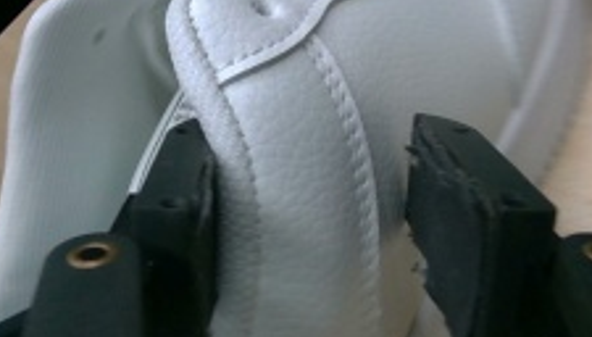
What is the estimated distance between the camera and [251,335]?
88mm

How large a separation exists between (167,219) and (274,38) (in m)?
0.04

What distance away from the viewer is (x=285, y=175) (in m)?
0.09

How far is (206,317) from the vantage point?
81 millimetres

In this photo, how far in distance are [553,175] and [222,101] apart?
115mm

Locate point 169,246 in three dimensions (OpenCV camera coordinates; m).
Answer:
(-0.016, 0.010, 0.072)

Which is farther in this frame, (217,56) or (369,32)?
(369,32)

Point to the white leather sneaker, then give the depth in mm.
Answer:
(369, 69), 104 mm

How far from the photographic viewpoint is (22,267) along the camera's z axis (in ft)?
0.40

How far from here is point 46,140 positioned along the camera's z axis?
4.88 inches

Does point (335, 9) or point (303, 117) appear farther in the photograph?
point (335, 9)

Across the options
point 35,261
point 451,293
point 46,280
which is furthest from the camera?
point 35,261

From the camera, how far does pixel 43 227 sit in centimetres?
12.5

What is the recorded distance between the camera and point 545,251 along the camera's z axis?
0.07 m

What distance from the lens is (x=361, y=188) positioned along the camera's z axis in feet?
0.30

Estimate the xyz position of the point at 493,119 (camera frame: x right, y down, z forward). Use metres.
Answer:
(0.048, -0.012, 0.141)

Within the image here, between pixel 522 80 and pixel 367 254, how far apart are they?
0.09 m

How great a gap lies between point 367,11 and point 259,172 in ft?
0.19
